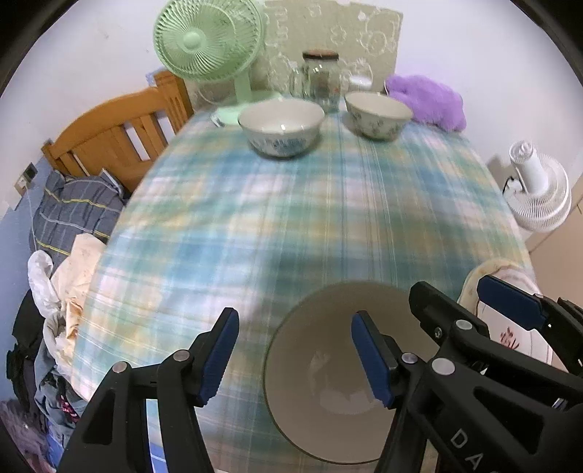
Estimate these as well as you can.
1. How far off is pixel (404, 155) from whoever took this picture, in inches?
13.1 inches.
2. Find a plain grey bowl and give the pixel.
(328, 368)
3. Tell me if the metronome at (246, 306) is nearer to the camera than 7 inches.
I can't spot any metronome.
